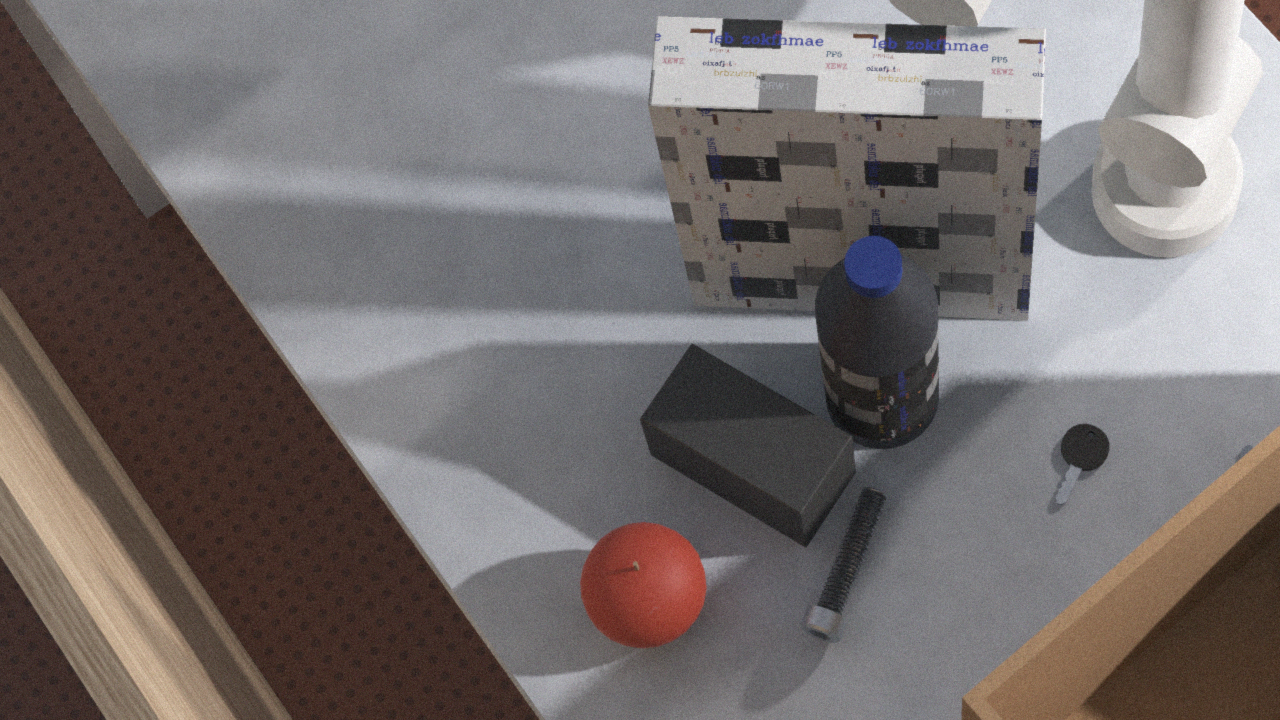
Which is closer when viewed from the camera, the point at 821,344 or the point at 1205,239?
the point at 821,344

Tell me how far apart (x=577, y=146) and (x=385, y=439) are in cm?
22.0

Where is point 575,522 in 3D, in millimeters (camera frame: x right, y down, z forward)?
(-38, 96, 1629)

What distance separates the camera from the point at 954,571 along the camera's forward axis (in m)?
1.595

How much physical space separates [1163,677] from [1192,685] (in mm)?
17

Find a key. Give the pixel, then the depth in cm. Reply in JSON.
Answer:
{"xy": [1081, 455], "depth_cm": 160.7}

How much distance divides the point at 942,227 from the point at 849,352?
9.3 centimetres

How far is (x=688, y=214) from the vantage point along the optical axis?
1.541 meters

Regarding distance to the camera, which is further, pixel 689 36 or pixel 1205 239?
pixel 1205 239

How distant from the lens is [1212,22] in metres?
1.411

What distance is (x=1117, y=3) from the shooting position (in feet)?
5.619

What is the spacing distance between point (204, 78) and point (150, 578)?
32.8 centimetres

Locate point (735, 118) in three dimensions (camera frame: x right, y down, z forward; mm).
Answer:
(49, -124, 1420)

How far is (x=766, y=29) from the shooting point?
4.670ft

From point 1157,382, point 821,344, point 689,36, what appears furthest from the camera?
point 1157,382

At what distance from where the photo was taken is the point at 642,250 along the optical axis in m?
1.687

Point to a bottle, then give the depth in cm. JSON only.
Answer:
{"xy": [879, 344], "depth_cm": 148.4}

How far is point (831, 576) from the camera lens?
1.584m

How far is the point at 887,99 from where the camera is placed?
140.2cm
